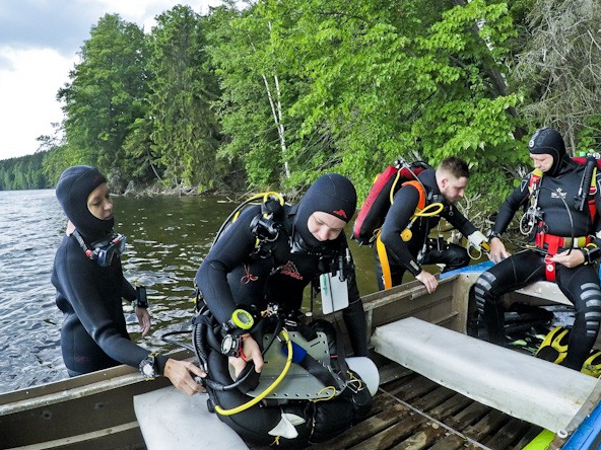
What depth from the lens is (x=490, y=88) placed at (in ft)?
27.8

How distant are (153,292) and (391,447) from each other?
6.64 m

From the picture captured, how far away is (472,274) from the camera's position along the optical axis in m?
4.31

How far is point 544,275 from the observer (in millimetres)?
3813

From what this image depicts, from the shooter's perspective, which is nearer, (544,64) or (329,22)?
(544,64)

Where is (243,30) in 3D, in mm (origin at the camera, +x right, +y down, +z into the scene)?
(-2505, -8663, 20014)

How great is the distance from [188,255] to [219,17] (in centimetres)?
1673

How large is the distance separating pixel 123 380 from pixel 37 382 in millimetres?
3929

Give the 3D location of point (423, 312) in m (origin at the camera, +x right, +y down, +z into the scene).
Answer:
(1.20, 0.85, 4.17)

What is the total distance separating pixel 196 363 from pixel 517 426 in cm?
218

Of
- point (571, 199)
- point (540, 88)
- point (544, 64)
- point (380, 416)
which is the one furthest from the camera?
point (540, 88)

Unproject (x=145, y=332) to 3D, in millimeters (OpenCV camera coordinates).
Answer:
(-1088, 768, 3257)

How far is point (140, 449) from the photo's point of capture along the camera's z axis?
2737 mm

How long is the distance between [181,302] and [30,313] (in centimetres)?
261

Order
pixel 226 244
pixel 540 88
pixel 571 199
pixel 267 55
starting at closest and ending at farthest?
pixel 226 244
pixel 571 199
pixel 540 88
pixel 267 55

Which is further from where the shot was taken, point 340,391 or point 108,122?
point 108,122

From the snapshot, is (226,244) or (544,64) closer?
(226,244)

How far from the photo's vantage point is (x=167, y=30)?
2870 cm

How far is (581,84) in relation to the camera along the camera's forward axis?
6.70m

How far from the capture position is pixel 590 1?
631 cm

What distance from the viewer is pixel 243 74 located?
71.5ft

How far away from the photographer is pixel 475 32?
26.1ft

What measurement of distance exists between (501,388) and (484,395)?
0.50ft
